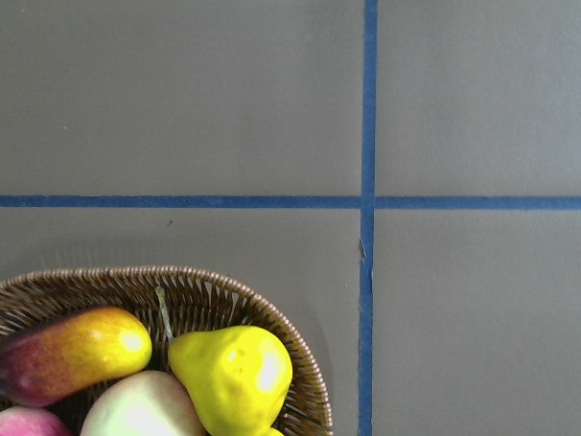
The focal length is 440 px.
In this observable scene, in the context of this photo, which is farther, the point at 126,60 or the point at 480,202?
the point at 126,60

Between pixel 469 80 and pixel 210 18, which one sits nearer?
pixel 469 80

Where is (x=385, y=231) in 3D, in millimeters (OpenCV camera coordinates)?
(74, 10, 343)

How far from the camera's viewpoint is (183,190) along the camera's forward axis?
1.185 feet

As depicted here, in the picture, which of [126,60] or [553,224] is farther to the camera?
[126,60]

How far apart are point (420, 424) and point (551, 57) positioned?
295 mm

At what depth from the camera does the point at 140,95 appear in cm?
36.7

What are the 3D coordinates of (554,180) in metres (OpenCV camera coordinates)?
(0.198, -0.028, 0.330)

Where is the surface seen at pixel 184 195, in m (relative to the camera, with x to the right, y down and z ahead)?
(-0.086, -0.018, 0.361)

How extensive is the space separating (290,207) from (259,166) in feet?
0.137

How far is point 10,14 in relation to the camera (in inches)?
15.02

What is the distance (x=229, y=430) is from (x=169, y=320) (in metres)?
0.110

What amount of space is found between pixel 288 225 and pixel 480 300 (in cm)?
15.7

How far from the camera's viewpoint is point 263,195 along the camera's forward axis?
354 mm

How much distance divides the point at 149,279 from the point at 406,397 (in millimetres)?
213

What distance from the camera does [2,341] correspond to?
318mm

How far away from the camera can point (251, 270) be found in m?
0.354

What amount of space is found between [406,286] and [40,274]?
0.270m

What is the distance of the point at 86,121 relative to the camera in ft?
1.219

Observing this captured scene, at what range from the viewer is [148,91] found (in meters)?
0.366

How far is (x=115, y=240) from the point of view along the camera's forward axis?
1.201 ft
